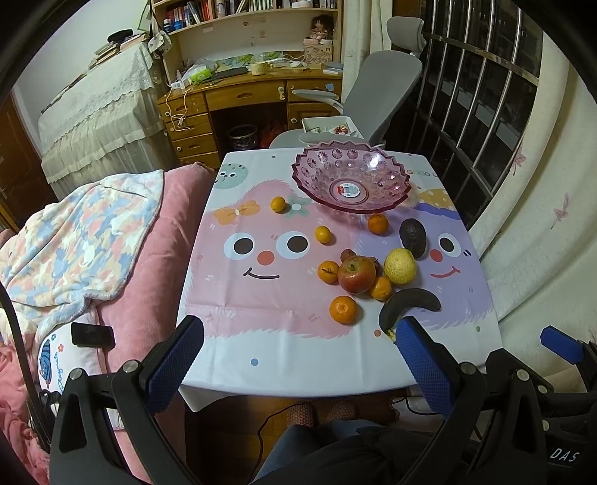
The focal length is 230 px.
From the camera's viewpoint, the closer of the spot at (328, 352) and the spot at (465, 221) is the spot at (328, 352).
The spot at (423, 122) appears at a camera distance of 772mm.
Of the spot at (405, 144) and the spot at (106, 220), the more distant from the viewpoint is the spot at (405, 144).
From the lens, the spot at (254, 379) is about 330mm away.
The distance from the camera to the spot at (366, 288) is 370mm.
